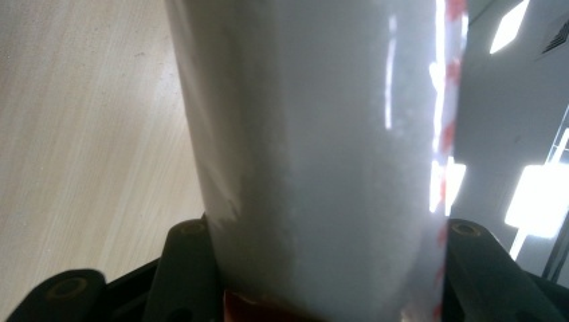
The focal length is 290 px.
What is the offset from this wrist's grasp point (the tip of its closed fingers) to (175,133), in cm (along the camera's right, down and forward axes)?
(-10.8, -3.1, 15.2)

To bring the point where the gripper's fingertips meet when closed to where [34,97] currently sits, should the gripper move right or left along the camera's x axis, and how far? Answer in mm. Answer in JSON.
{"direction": "left", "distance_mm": 124}

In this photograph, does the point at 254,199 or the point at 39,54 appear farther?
the point at 39,54

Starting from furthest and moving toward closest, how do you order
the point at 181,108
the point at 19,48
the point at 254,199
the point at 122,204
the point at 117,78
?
the point at 181,108 → the point at 122,204 → the point at 117,78 → the point at 19,48 → the point at 254,199

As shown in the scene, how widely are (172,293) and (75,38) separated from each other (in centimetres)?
14.6

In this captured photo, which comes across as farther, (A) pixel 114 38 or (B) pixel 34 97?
(A) pixel 114 38

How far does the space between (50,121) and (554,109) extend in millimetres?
2956

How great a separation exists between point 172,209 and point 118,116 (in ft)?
0.474

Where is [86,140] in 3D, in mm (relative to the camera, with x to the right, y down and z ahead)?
(-116, -12, 170)

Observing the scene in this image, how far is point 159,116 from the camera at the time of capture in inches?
9.13

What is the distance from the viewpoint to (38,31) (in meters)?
0.126

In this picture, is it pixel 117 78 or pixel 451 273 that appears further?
pixel 117 78

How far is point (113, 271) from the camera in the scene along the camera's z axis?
239 mm

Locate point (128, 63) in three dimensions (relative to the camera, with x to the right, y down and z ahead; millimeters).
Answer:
(-98, -61, 181)

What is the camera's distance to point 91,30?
0.150 meters

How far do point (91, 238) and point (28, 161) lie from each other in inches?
3.21

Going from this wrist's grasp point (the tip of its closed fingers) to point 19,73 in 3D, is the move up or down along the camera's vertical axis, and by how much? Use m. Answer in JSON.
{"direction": "up", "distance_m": 0.044}

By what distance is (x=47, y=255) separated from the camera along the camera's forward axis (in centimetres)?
17.2

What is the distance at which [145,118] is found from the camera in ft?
0.711

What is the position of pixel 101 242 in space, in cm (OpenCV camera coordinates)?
(-13.4, 6.0, 21.2)

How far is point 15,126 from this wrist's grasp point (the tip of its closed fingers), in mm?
132

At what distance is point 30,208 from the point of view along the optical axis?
0.151m

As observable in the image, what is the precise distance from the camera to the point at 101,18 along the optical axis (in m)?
0.153

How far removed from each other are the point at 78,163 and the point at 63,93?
4.3 centimetres

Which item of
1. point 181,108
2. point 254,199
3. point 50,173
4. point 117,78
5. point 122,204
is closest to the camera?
point 254,199

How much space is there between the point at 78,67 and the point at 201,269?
142 mm

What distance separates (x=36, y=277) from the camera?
17.3cm
